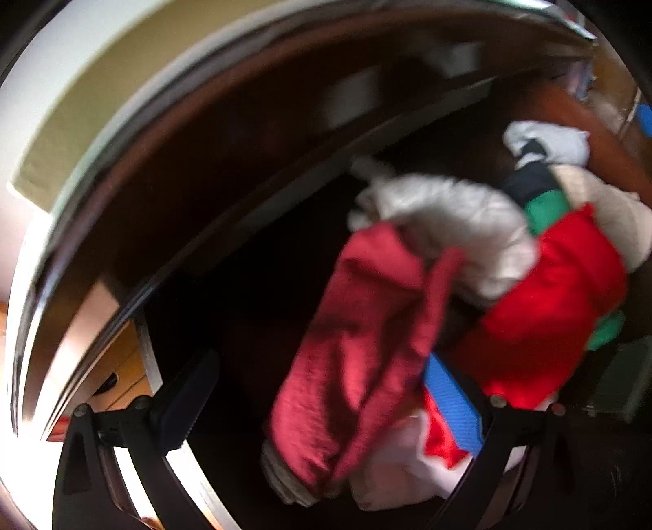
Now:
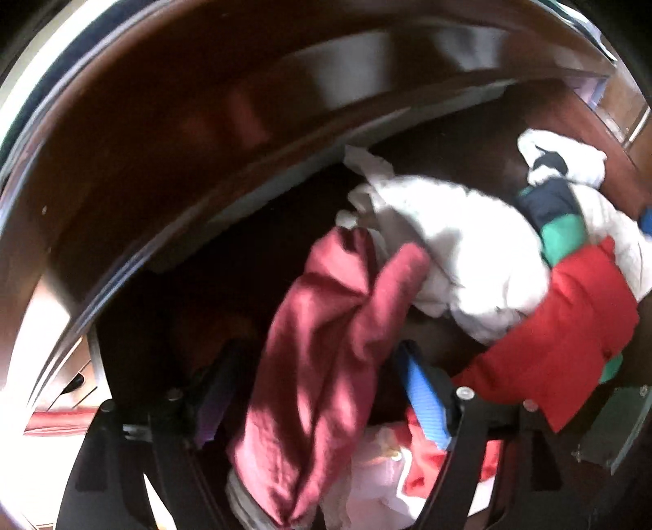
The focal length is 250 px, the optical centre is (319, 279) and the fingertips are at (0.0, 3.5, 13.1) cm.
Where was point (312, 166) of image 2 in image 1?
[324, 177]
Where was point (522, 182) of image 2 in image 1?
[511, 168]
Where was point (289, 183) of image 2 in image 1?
[305, 193]
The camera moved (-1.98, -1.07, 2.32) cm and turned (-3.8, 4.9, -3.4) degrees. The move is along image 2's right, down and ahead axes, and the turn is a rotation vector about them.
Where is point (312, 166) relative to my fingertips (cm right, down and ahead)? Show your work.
Match in image 1: (324, 177)
Lens distortion: small
Corrected for the turn = (324, 177) rotated by (3.8, -4.9, 3.4) degrees = (309, 157)
Disparity in y = 157 - 166 = -9 px, too small to triangulate
Depth ≈ 17.3 cm
Right of the camera ≈ -0.5 cm
Down from the camera ≈ -8.4 cm
Offset = (right, down, depth) - fingertips = (-0.5, -8.4, 17.3) - (0.0, 3.5, 13.1) = (-0.5, -11.9, 4.2) cm
Between the fingers? no
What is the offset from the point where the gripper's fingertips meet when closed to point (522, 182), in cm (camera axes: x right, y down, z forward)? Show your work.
Match in image 1: (511, 168)
Lens distortion: too large to triangulate
Depth ≈ 15.2 cm
Right of the camera ≈ 17.9 cm
Down from the camera ≈ -8.5 cm
Offset = (right, down, depth) - fingertips = (17.9, -8.5, 15.2) - (0.0, 3.5, 13.1) = (17.9, -12.0, 2.1) cm
Between the fingers? no
